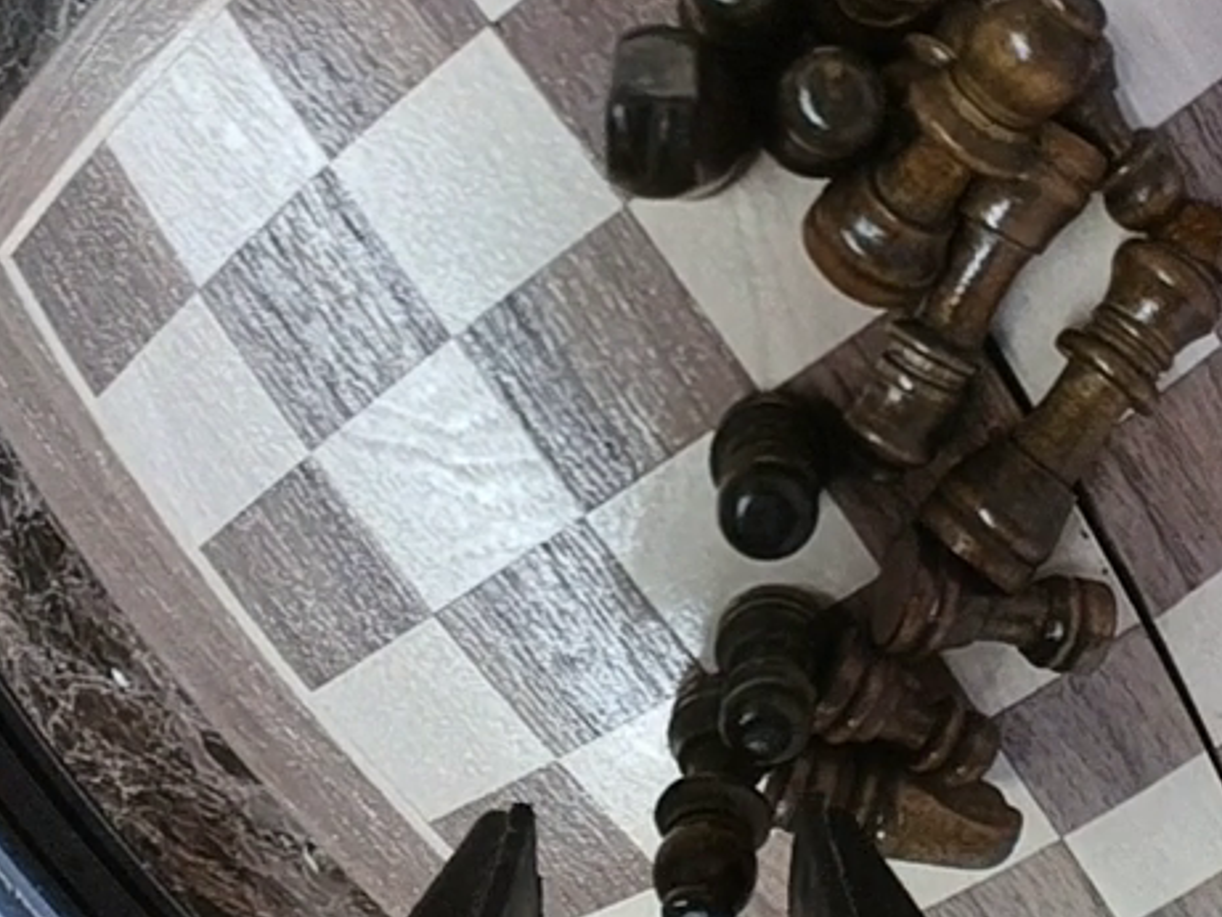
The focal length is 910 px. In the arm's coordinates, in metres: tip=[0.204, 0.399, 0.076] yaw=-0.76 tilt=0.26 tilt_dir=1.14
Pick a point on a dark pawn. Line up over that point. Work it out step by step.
Dark pawn: at (772, 446)
Going straight down, the gripper lands at: (668, 828)
Offset right in the image ≈ 0.011 m
Offset up in the image ≈ 0.042 m
Image right, in the arm's axes = (cos(yaw), sin(yaw)) = (cos(-0.76), sin(-0.76)) = (0.725, -0.689)
Image up, in the arm's axes = (-sin(yaw), cos(yaw)) = (0.689, 0.725)
Move = offset right × image right + offset up × image up = 0.011 × (0.725, -0.689) + 0.042 × (0.689, 0.725) = (0.037, 0.023) m
New position = tip + move = (0.204, 0.399) + (0.037, 0.023) = (0.241, 0.422) m
Length of the move = √(0.037² + 0.023²) = 0.044 m
Lined up to begin with (within 0.02 m)? 0.044 ≥ 0.02, so no
